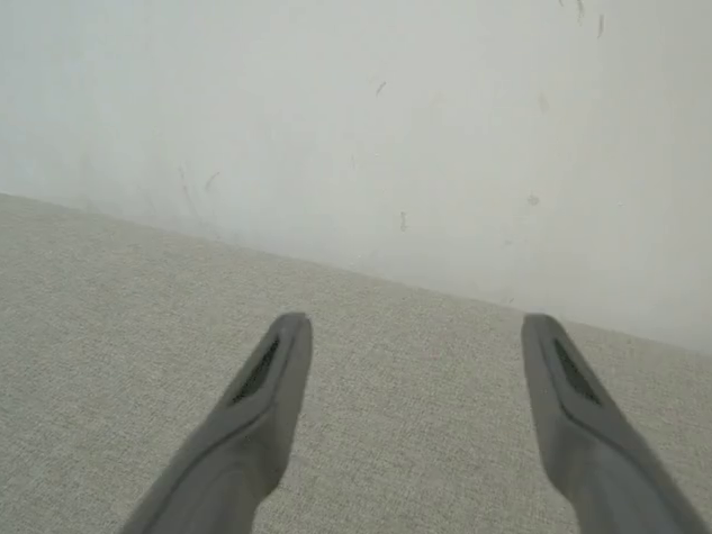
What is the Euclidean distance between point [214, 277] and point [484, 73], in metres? My estimate is 0.274 metres.
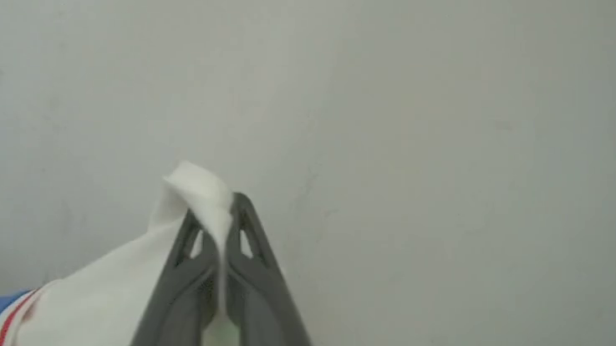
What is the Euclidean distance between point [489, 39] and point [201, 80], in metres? My estimate is 0.246 metres.
